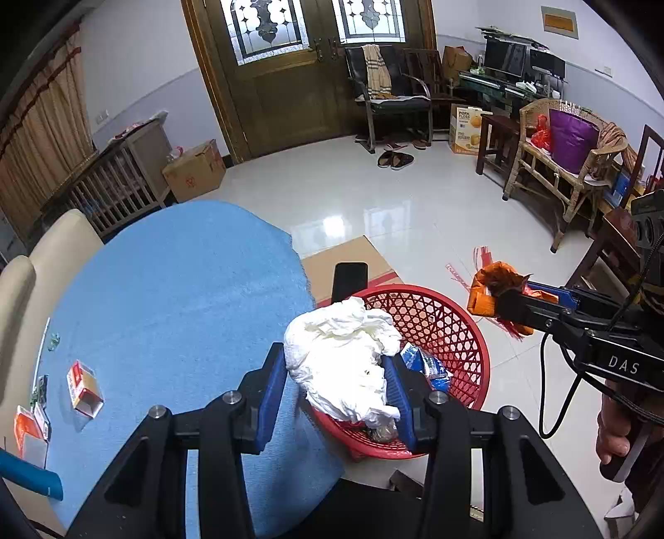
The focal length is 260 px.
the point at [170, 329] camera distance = 323 mm
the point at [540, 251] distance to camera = 1016 mm
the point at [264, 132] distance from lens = 2119 mm
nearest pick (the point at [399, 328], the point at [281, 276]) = the point at [281, 276]
